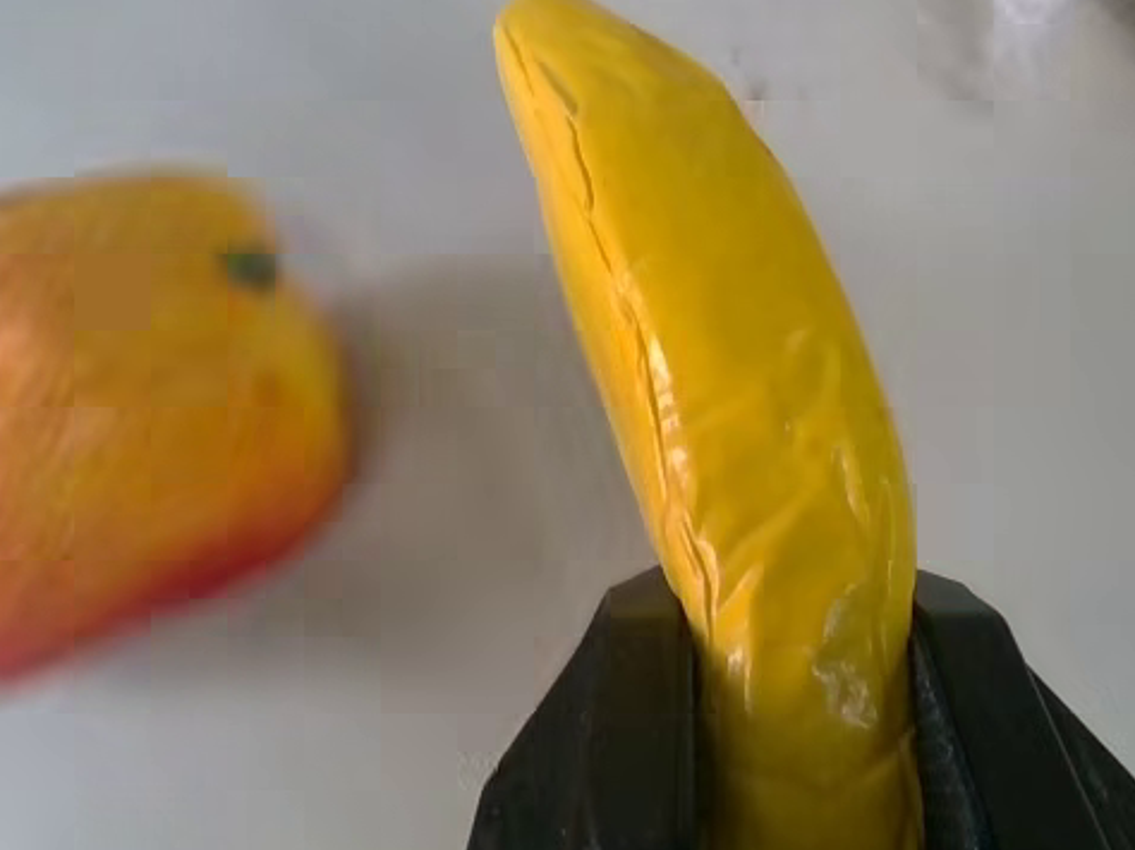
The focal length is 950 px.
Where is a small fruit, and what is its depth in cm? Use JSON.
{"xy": [137, 415], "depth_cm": 11.4}
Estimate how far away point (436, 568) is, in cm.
13.7
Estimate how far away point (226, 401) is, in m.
0.120
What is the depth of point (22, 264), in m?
0.111
